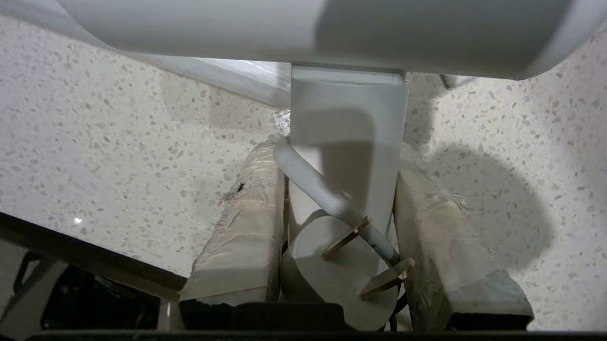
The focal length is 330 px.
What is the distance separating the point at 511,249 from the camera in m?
0.213

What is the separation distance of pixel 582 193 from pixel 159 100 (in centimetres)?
28.4

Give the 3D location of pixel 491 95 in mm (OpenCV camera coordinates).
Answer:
(118, -47, 199)

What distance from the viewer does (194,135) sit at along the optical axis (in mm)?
223

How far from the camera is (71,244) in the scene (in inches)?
9.53

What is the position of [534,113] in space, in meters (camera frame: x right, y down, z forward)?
(0.144, -0.036, 0.198)

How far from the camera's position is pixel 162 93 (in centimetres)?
22.1

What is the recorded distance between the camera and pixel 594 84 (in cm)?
19.2

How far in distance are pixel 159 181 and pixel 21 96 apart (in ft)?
0.379

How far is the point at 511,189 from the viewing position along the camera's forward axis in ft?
0.679

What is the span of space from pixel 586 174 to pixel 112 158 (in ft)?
1.039

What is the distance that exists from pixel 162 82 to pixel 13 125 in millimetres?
118

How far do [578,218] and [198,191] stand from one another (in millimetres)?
253

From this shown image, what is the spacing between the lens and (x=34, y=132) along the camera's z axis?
23.5 cm

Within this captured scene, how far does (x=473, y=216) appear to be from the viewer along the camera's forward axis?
21.1 cm

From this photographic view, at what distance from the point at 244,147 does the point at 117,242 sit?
12.0 centimetres

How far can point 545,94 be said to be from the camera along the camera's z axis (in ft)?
0.643

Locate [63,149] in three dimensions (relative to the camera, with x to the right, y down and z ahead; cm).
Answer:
(-17.2, -1.5, 23.5)
